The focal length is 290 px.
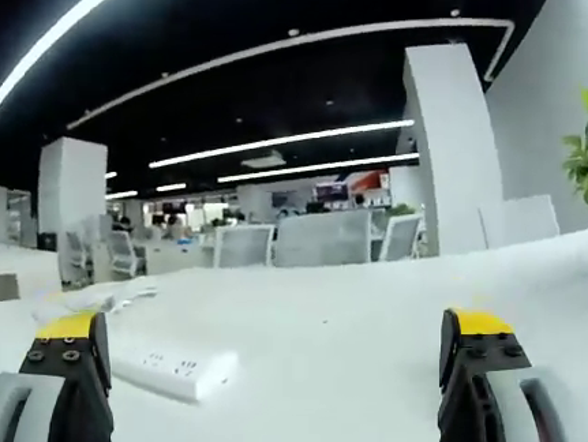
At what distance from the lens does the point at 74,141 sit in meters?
3.861

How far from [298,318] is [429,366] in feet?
0.893

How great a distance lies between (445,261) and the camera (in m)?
0.845

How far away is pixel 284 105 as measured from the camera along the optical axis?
3.867 meters

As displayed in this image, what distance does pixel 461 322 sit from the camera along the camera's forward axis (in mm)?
94

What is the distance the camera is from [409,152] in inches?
182.47

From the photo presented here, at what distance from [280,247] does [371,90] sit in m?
3.006

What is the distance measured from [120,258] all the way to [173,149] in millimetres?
2662

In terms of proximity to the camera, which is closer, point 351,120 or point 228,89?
point 228,89

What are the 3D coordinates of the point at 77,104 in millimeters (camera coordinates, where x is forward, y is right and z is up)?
(2958, -3043, 1572)

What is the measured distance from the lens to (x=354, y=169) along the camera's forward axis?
16.131 ft

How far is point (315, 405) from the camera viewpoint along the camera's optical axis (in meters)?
0.234

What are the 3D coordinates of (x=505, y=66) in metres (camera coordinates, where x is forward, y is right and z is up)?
(2.479, 2.701, 1.808)

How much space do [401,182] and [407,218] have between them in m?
3.376

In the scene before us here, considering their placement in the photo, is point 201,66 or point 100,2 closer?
point 100,2

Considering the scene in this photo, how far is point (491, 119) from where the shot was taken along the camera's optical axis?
3.388m

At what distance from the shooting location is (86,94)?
9.177 ft

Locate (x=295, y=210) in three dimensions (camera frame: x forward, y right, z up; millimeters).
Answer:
(5218, 25, 184)

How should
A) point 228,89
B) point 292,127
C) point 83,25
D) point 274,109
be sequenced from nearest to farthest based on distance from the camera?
point 83,25 → point 228,89 → point 274,109 → point 292,127

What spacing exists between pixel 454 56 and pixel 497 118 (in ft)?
5.186

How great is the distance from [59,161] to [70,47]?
2.585m

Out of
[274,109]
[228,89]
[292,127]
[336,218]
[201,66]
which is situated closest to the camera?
[336,218]

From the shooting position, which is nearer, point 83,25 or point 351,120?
point 83,25
